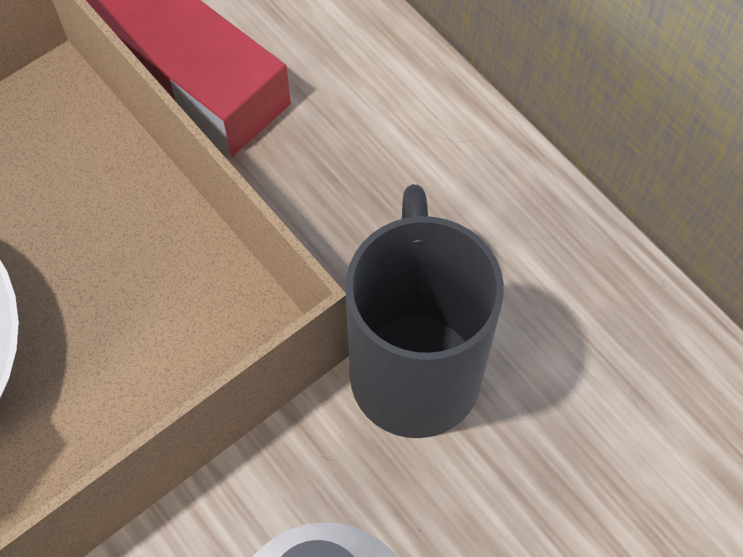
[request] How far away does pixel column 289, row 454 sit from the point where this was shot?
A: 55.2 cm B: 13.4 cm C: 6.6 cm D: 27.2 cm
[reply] A
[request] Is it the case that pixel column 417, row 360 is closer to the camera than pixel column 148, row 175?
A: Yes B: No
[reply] A
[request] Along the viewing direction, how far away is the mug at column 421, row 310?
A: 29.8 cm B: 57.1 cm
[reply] B
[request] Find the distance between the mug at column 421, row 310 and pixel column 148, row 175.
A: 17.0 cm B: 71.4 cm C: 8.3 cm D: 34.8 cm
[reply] A
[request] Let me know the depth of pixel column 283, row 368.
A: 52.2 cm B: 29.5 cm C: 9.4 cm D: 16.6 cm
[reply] A
